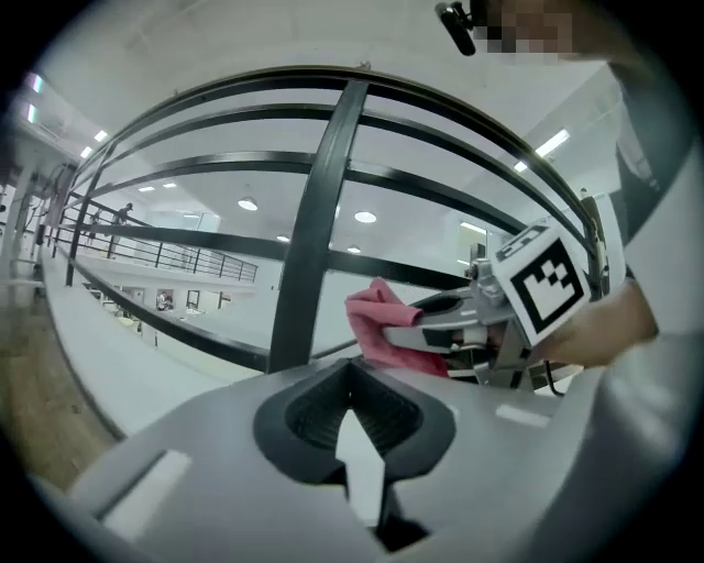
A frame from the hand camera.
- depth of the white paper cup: can't see any white paper cup
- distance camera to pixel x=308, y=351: 0.8 ft
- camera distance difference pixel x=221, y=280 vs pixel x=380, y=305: 15.1 ft
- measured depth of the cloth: 0.6 ft
